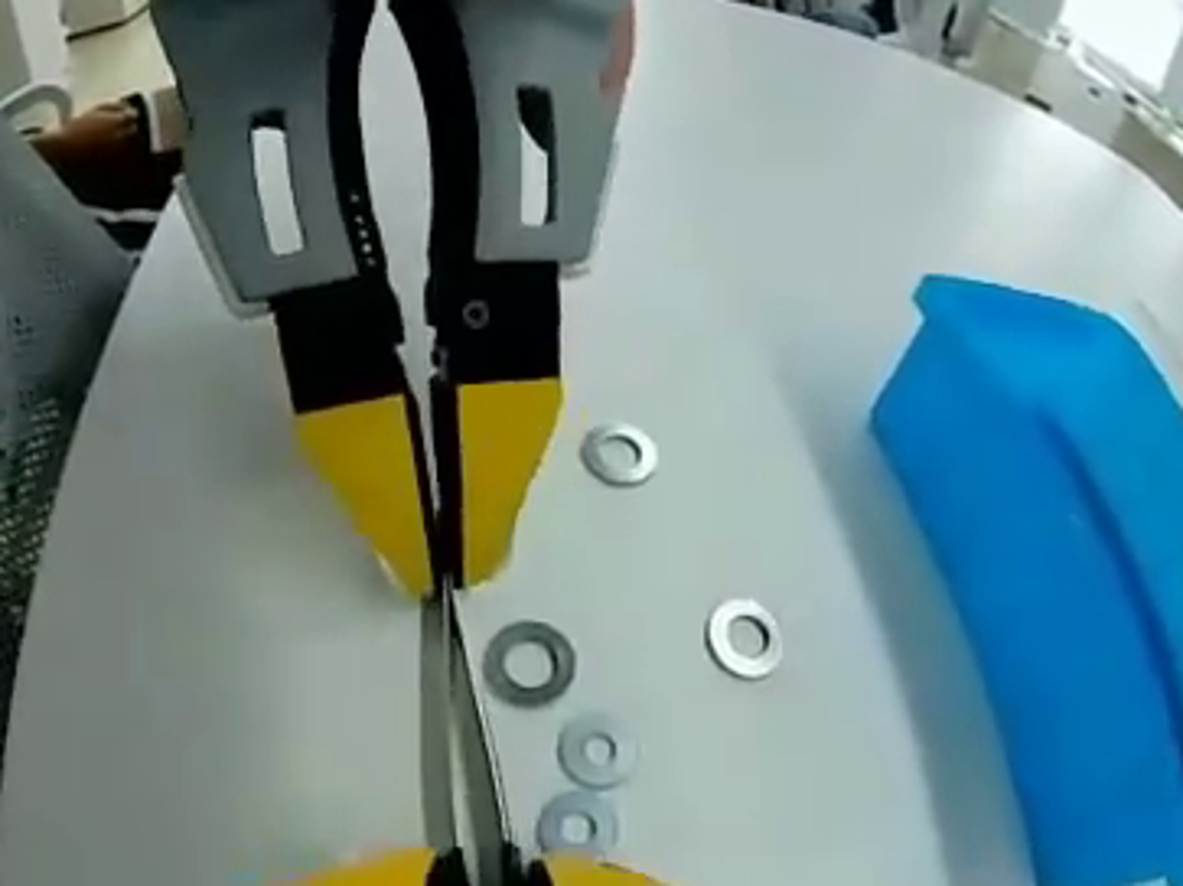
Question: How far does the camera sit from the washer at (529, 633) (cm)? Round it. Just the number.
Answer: 15

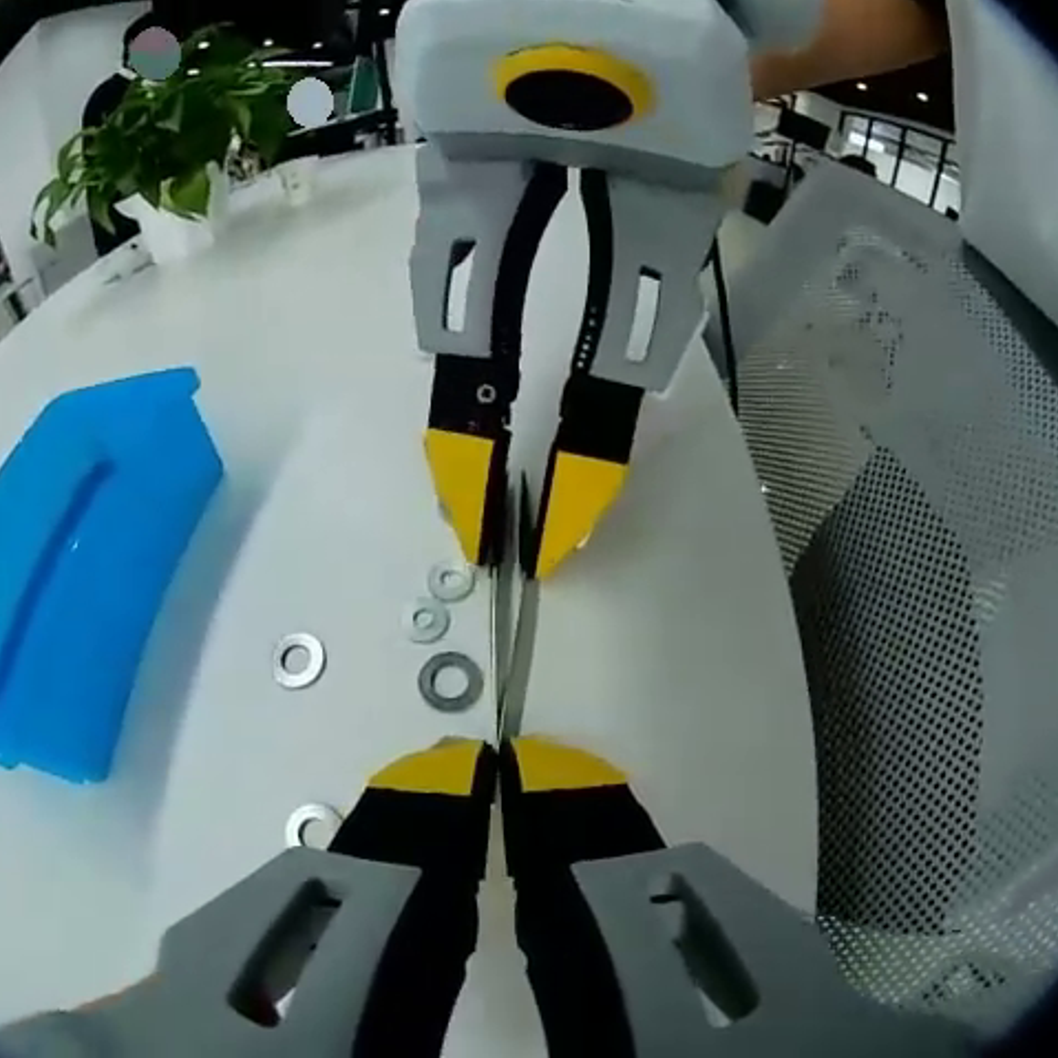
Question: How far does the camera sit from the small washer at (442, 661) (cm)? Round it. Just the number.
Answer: 14

